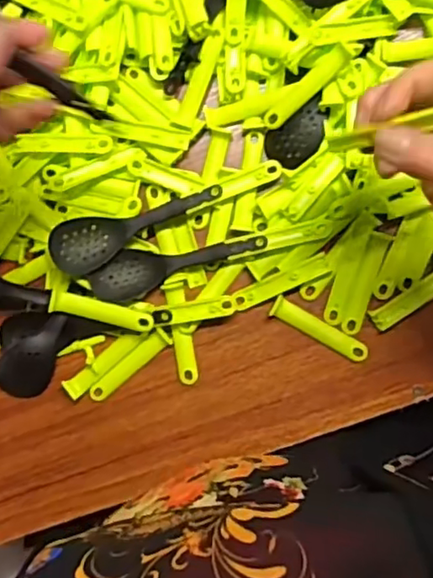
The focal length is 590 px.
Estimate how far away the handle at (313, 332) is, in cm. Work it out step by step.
Edge pixels: (273, 304), (367, 357)
Real size: about 7.9 cm
Apparent size = sqrt((367 - 273)^2 + (357 - 304)^2) = 108 px
Distance = focal length * real size / apparent size = 590 * 7.9 / 108 = 43.2 cm
